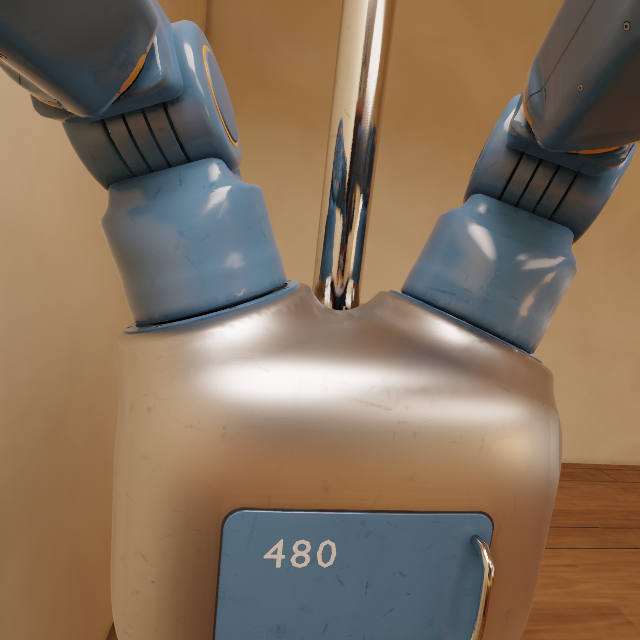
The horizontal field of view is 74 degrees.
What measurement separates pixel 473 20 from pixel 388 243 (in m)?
1.091

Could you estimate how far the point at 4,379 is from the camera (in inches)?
21.83

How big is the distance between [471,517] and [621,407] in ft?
9.030

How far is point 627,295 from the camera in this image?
7.646 ft

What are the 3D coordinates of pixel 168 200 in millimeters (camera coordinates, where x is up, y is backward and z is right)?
(89, -315, -113)

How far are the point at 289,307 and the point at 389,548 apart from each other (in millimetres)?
181

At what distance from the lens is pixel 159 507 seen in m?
0.265

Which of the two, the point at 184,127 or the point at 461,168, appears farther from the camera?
the point at 461,168

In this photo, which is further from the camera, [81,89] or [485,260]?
[485,260]

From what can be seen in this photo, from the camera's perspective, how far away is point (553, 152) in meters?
0.315

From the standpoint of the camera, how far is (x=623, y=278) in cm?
230.9

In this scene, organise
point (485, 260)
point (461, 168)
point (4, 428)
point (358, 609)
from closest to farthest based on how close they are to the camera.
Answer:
point (358, 609), point (485, 260), point (4, 428), point (461, 168)

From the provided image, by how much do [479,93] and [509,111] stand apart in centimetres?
199.4

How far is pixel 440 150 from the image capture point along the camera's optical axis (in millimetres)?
2053

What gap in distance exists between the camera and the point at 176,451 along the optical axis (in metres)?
0.260

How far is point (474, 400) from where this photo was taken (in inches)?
11.37

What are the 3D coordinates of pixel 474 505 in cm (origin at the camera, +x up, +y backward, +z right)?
(-12.5, -28.5, 10.4)

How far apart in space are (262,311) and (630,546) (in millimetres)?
2179

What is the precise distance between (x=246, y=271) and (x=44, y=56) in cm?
17.3

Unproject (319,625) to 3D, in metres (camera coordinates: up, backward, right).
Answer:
(-0.204, -0.283, 0.000)

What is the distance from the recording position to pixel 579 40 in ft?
0.746

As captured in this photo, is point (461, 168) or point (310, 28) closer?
point (310, 28)

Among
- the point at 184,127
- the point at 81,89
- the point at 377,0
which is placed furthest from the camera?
the point at 377,0
